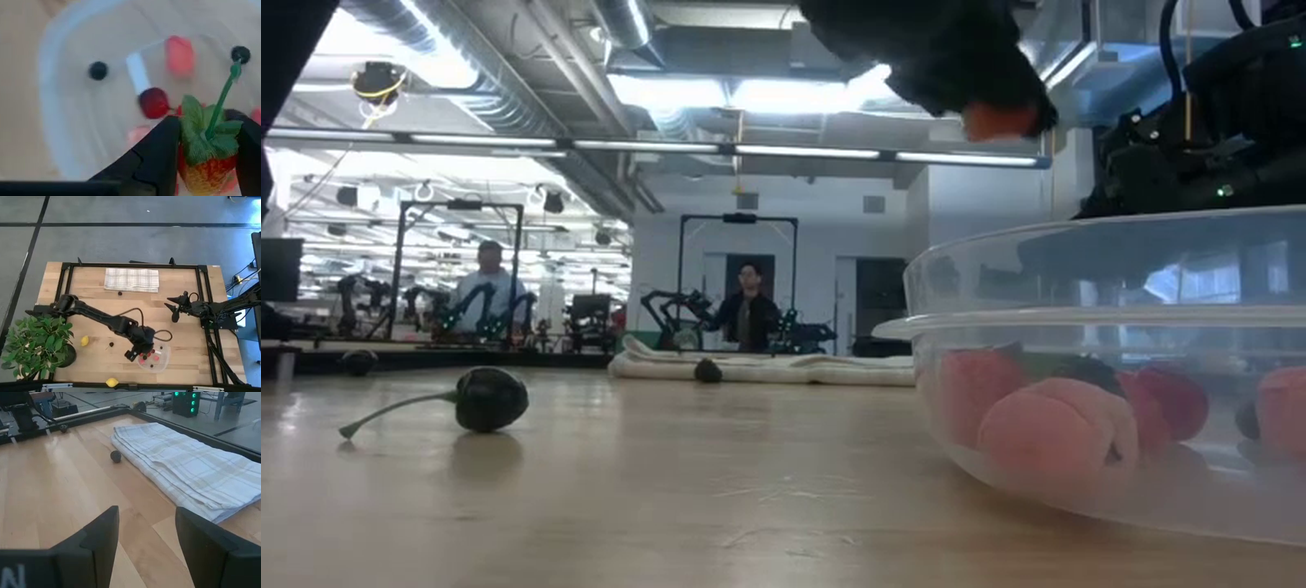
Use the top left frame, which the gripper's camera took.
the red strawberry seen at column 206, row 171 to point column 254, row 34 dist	7 inches
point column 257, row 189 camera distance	3 inches
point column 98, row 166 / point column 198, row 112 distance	6 inches
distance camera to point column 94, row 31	10 inches
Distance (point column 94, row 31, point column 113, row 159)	4 inches
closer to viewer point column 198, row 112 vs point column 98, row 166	point column 198, row 112
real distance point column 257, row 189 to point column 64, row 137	7 inches
